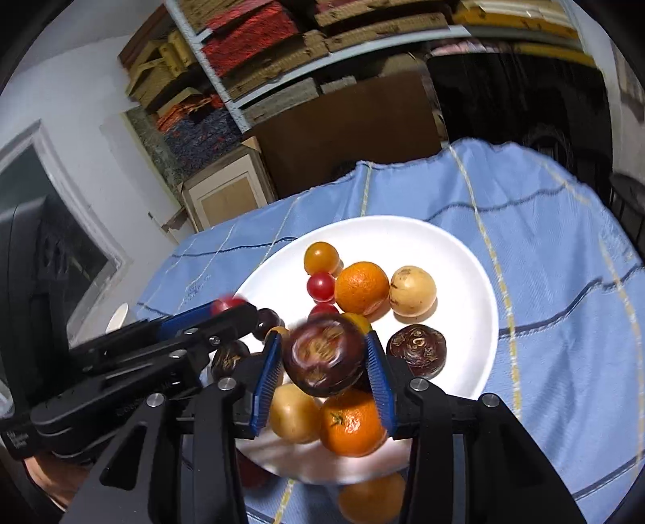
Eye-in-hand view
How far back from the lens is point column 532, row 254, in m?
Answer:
around 0.179 m
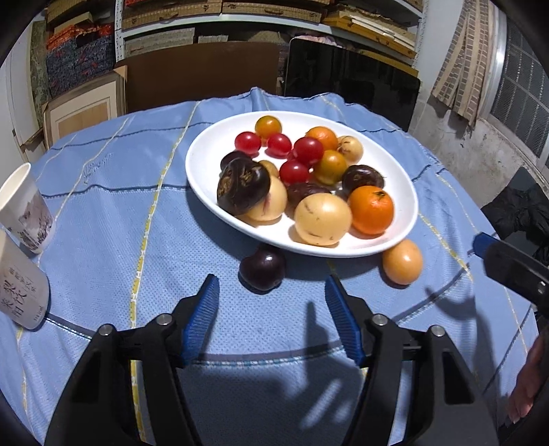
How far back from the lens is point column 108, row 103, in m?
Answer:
around 0.715 m
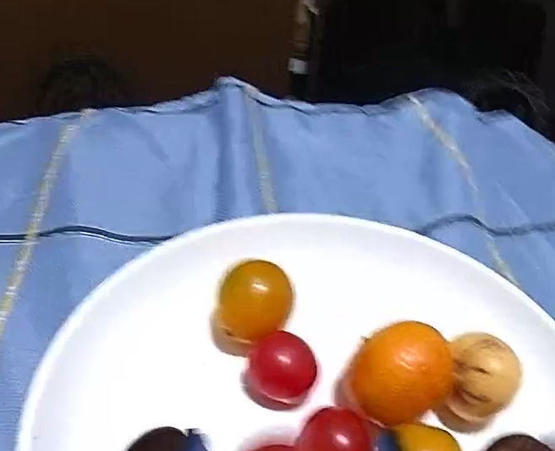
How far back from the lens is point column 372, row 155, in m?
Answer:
around 0.398 m
